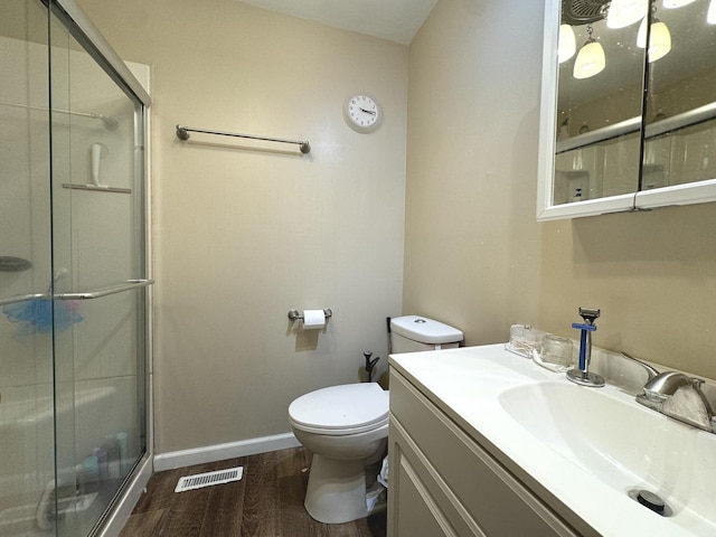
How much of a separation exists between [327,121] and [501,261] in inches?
48.9

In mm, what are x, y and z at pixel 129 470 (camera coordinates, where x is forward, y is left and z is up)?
(1334, 1047, -925)

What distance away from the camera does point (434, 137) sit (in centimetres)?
153

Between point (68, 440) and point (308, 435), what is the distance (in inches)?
34.3

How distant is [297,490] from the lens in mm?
1397

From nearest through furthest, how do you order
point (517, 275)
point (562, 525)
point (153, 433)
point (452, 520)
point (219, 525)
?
1. point (562, 525)
2. point (452, 520)
3. point (517, 275)
4. point (219, 525)
5. point (153, 433)

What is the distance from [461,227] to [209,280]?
1.30 meters

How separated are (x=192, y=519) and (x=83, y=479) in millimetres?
452

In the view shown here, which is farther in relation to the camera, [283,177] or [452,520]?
[283,177]

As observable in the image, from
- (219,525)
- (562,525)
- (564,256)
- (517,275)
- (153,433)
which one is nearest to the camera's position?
(562,525)

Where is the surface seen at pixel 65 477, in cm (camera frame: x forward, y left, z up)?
(104, 105, -75)

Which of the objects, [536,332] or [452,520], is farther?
[536,332]

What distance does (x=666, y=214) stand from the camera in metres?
0.65

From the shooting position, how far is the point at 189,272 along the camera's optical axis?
1519 mm

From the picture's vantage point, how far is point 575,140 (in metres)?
0.83

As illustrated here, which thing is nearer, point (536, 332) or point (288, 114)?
point (536, 332)

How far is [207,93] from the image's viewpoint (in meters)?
1.50

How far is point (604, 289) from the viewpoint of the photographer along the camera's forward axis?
77 centimetres

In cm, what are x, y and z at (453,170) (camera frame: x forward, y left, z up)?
(138, -45, 46)

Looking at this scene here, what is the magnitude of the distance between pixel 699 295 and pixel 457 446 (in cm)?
59

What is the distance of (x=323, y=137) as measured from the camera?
1.68m

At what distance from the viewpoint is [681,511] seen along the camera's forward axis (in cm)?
48

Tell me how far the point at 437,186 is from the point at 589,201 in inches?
31.7
